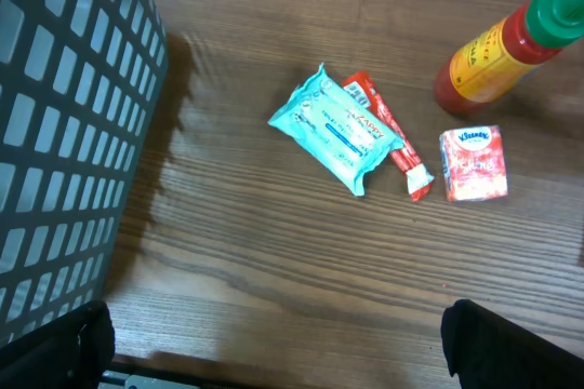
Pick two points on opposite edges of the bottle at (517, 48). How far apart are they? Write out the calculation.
True span ≈ 4.4 cm
Edges: (499, 23), (531, 68)
Span in pixels = √((531 - 499)² + (68 - 23)²) = 55 px
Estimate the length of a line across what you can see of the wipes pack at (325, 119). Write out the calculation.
True span ≈ 11.6 cm
Edges: (293, 92), (378, 165)
Span in pixels = √((378 - 293)² + (165 - 92)²) = 112 px
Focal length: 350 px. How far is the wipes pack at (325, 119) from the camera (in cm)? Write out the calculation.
Depth = focal length × true span / span in pixels = 350 × 11.6 / 112 = 36.2 cm
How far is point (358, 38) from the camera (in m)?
0.39
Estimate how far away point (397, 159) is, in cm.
37.3
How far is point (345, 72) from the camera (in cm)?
39.1
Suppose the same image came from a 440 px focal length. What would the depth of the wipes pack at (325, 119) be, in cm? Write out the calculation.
Depth = focal length × true span / span in pixels = 440 × 11.6 / 112 = 45.6 cm
